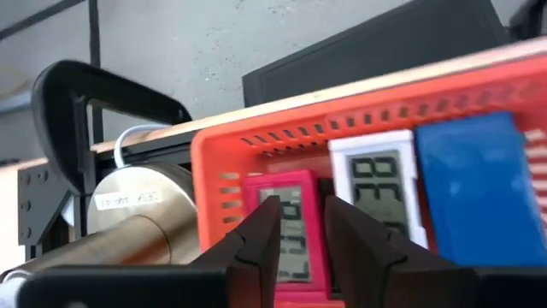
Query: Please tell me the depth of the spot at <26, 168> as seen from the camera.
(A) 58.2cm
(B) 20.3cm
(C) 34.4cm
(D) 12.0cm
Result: B
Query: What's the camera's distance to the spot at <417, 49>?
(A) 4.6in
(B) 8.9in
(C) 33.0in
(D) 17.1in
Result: D
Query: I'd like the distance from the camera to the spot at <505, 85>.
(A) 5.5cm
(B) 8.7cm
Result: B
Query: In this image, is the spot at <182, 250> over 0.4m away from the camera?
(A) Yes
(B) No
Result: B
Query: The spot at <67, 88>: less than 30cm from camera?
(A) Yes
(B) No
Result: A
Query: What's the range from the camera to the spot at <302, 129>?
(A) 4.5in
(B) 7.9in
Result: A
